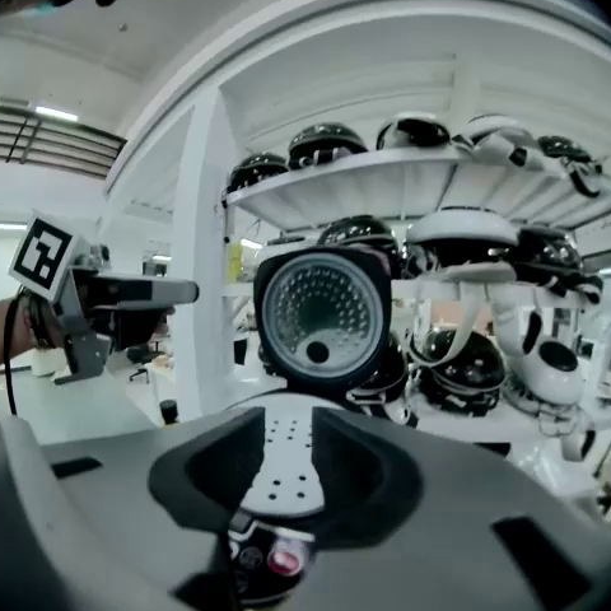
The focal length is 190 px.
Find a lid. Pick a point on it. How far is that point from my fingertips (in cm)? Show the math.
Where the fingertips would meet: at (277, 401), depth ≈ 10.7 cm
Lid: at (321, 317), depth ≈ 35.2 cm
Ahead = object depth − fingertip depth = 35.2 − 10.7 = 24.5 cm
Right of the fingertips ≈ 6.6 cm
Down from the fingertips ≈ -4.0 cm
Total distance = √(ahead² + right² + down²) = √(24.5² + 6.6² + (-4.0)²) = 25.7 cm
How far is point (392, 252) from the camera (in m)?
0.57
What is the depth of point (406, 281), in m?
0.48
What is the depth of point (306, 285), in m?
0.35
